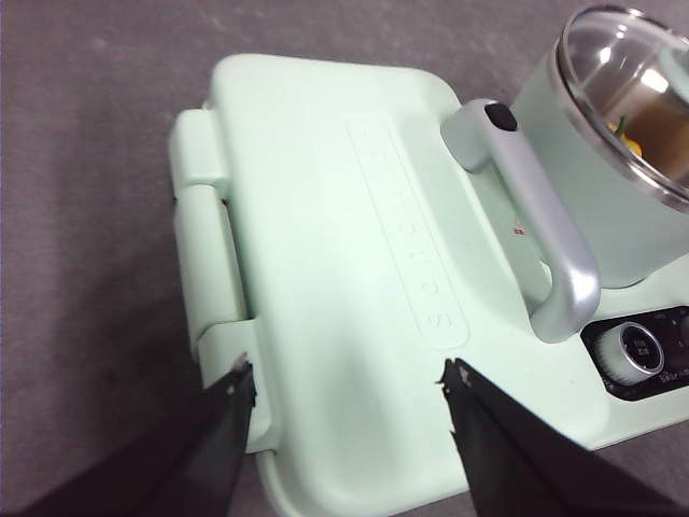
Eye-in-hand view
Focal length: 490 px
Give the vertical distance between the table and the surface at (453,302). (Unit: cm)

Its height is 9 cm.

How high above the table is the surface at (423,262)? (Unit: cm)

Its height is 9 cm.

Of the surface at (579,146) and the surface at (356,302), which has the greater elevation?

The surface at (579,146) is higher.

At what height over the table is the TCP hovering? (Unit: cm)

I'd estimate 17 cm.

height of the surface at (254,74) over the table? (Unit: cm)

It's 9 cm up.

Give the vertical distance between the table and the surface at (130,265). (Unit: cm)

It's 0 cm up.

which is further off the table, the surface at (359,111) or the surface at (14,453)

The surface at (359,111) is higher.

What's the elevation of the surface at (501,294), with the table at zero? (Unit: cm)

It's 9 cm up.

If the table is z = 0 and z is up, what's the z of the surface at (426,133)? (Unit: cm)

Its height is 9 cm.

